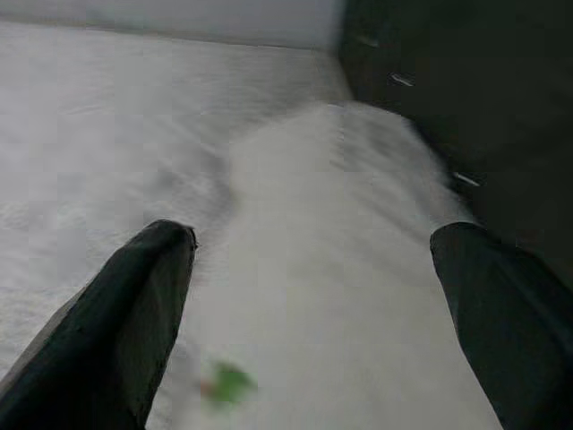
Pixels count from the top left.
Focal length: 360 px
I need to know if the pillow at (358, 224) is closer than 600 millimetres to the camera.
yes

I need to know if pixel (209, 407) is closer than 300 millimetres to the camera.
yes

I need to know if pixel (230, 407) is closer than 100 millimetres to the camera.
no

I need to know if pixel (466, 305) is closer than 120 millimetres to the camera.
yes

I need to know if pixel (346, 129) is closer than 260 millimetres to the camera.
no

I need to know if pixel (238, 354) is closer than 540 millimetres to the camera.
yes

